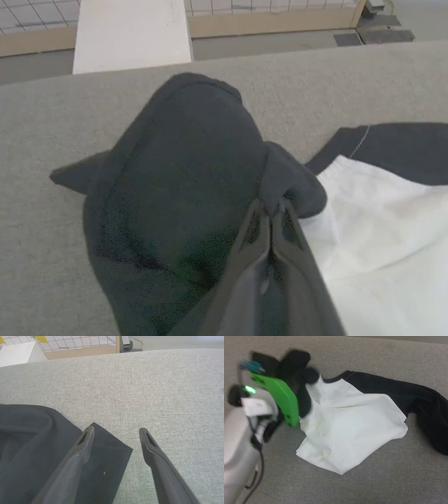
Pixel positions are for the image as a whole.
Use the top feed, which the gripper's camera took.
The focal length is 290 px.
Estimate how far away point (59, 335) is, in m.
0.172
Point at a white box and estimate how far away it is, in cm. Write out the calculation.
Pixel: (131, 27)
Edges: (76, 34), (187, 24)
Size in the image = √((187 - 76)² + (34 - 24)²) = 111 px
True size ≈ 22.5 cm
Depth = focal length × true size / size in the image = 290 × 22.5 / 111 = 58.8 cm
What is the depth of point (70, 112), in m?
0.245
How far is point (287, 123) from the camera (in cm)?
24.5
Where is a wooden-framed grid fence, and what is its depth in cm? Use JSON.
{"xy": [267, 21], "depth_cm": 76.9}
